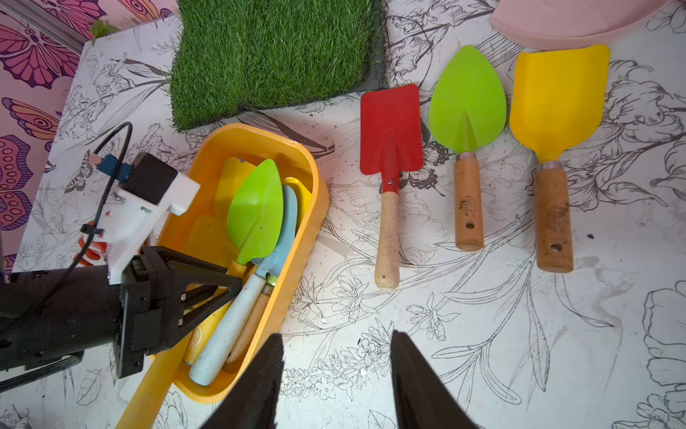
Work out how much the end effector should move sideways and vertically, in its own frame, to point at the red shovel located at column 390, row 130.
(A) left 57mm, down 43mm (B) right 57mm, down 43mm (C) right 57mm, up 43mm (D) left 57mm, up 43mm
C

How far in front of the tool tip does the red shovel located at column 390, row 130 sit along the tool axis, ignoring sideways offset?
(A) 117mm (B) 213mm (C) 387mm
B

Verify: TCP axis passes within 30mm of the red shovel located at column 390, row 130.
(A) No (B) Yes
A

